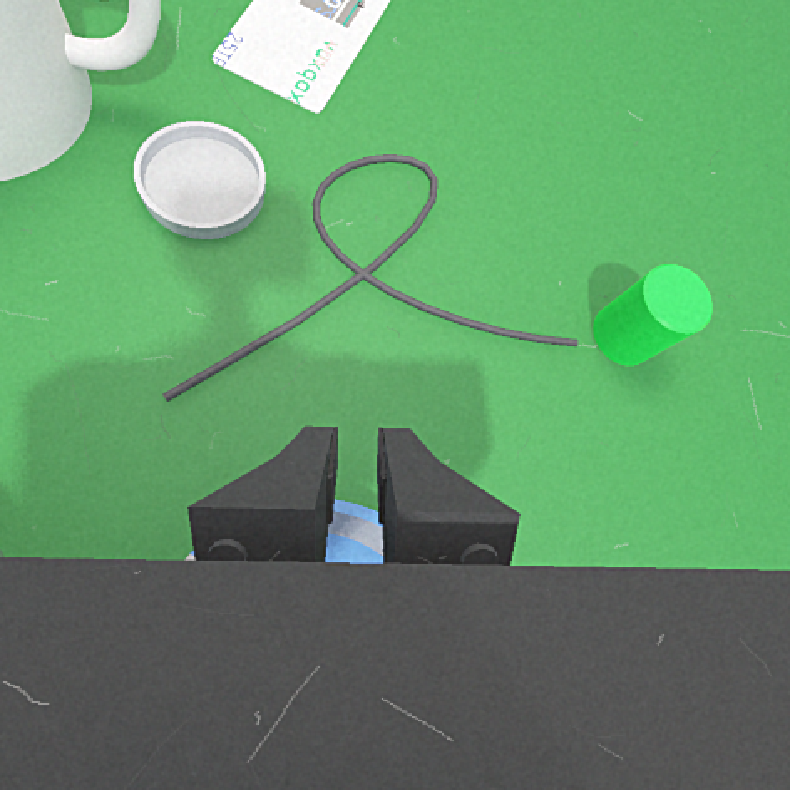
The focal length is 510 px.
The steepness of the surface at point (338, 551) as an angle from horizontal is 0°.
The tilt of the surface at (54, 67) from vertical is 0°.
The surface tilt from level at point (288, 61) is 0°.
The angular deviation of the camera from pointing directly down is 22°.
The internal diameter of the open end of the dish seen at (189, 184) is 5 cm.
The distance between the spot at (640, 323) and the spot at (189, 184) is 19 cm.
